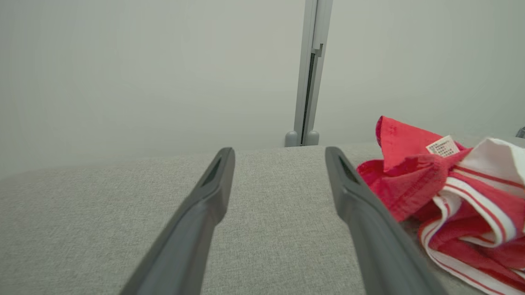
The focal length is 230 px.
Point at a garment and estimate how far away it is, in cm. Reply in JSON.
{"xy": [491, 197], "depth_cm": 16.8}
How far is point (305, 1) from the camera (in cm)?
56.4
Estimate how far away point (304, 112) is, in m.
0.719
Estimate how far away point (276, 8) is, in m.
0.558
